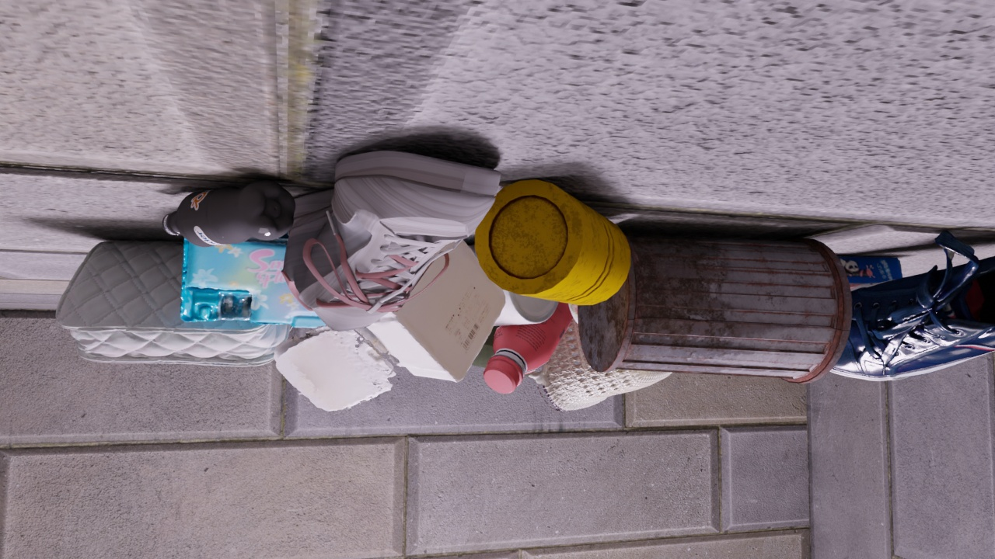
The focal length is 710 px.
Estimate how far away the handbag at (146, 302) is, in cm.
67.4
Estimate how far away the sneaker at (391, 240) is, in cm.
43.6
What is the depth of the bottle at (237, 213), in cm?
45.3
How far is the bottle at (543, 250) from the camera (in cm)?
49.6
